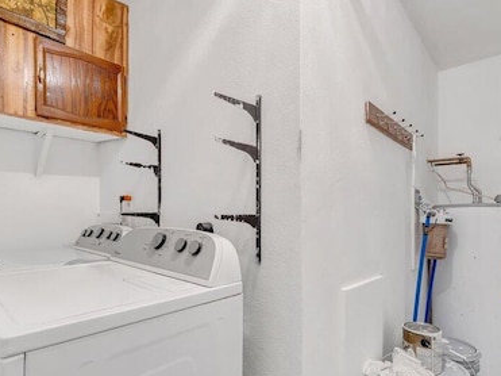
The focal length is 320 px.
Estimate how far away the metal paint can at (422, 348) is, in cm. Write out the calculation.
Edge pixels: (435, 325), (435, 374)
Physical span ≈ 24.6 cm
Span in the image = 374 − 325 = 49 px
Depth = focal length × physical span ÷ span in the image = 320 × 24.6 ÷ 49 = 160.7 cm
